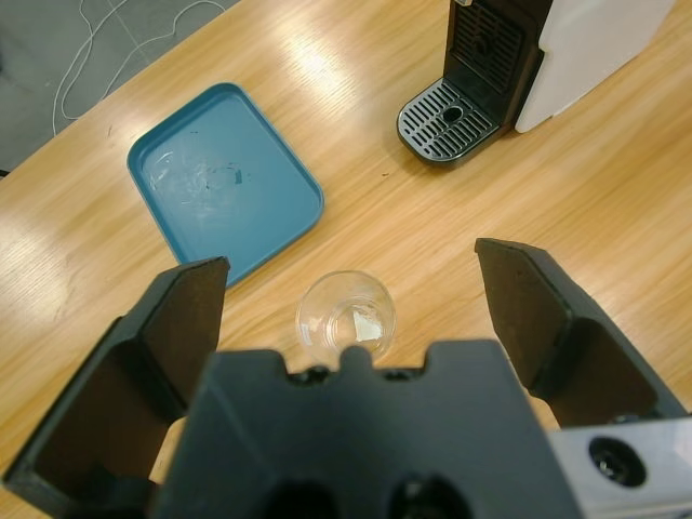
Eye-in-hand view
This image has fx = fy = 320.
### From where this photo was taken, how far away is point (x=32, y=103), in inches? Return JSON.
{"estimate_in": 65.7}

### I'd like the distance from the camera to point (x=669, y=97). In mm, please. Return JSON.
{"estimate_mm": 309}

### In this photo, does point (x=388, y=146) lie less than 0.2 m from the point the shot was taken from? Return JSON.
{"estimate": false}

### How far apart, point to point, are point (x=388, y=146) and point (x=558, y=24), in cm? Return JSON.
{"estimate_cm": 17.5}

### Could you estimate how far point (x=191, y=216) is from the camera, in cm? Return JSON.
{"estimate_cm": 36.8}

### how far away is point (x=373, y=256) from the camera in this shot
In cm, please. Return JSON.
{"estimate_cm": 32.1}

